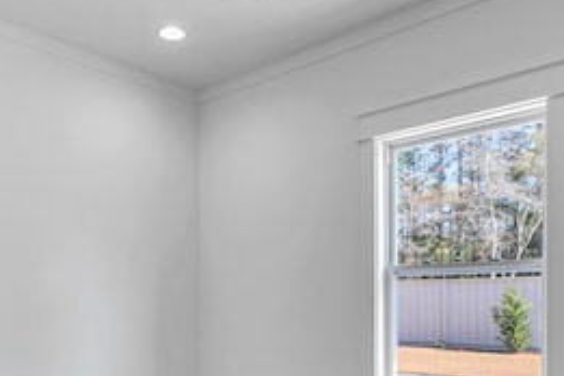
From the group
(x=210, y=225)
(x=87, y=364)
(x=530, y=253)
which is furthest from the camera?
(x=210, y=225)

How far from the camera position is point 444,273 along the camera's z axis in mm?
3259

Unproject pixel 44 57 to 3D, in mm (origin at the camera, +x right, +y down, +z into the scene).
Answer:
(-1472, -776, 3633)

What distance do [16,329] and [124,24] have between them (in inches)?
74.7

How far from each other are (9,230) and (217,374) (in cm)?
180

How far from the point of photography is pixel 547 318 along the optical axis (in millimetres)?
2790

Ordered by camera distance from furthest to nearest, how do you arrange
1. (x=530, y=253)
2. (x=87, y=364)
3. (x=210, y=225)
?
(x=210, y=225) → (x=87, y=364) → (x=530, y=253)

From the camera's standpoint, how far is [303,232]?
12.5 feet

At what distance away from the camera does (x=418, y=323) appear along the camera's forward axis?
3329 millimetres

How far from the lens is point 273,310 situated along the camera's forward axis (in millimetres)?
3873

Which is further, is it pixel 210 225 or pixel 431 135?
pixel 210 225

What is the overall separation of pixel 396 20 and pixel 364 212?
1.10 m

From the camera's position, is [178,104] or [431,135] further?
[178,104]

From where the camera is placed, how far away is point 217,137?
14.6 feet

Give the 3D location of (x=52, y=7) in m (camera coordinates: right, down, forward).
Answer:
(-1.29, -0.98, 3.34)

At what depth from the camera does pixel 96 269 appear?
370cm

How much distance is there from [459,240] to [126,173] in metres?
2.20

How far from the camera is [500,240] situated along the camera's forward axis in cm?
307

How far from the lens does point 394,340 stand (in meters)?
3.41

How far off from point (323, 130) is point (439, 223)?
0.97m

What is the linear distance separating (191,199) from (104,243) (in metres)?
0.87

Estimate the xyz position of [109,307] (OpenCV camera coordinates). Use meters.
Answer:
(-1.16, 0.81, 3.73)

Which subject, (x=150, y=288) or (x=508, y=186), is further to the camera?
(x=150, y=288)
